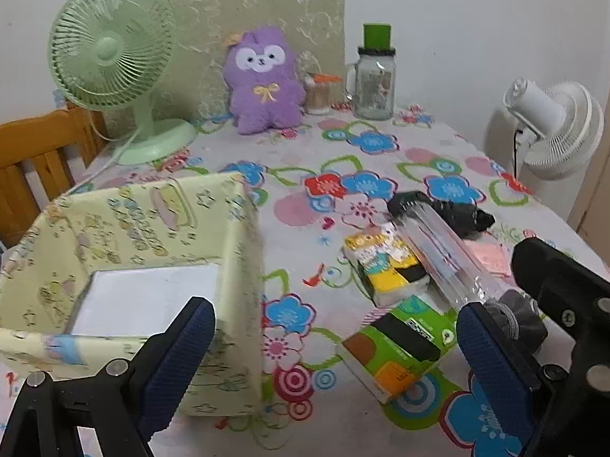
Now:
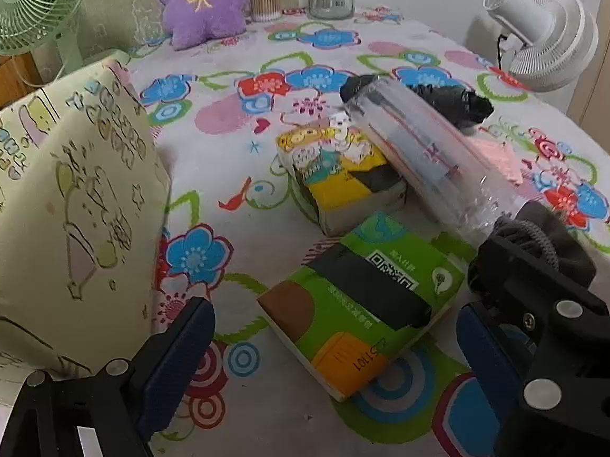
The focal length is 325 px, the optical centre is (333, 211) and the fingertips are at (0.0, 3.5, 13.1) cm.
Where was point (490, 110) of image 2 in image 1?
[493, 222]
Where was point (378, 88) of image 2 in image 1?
[415, 210]
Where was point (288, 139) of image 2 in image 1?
[353, 241]
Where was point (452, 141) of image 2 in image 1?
[460, 252]
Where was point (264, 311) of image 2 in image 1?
[345, 350]
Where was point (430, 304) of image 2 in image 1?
[440, 349]
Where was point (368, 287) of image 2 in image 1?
[405, 338]
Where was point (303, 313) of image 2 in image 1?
[369, 351]
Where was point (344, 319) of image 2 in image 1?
[392, 354]
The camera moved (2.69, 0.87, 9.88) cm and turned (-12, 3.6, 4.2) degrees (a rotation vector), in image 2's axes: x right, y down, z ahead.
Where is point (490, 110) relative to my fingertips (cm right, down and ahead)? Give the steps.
Same point in image 1: (493, 222)
Lens distortion: too large to triangulate
Estimated depth ≈ 20.6 cm
Right of the camera ≈ 11.3 cm
Down from the camera ≈ -7.3 cm
From the fingertips = (right, down, depth) − fingertips = (11.3, -7.3, 20.6) − (0.0, 3.5, 13.1) = (11.3, -10.8, 7.5) cm
Between the fingers? no
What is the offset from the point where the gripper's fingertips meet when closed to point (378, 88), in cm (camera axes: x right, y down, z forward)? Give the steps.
Same point in image 1: (415, 210)
Lens distortion: too large to triangulate
Estimated depth ≈ 17.9 cm
Right of the camera ≈ 2.6 cm
Down from the camera ≈ -7.2 cm
From the fingertips = (right, down, depth) − fingertips = (2.6, -7.2, 17.9) − (0.0, 3.5, 13.1) = (2.6, -10.7, 4.8) cm
Between the fingers? no
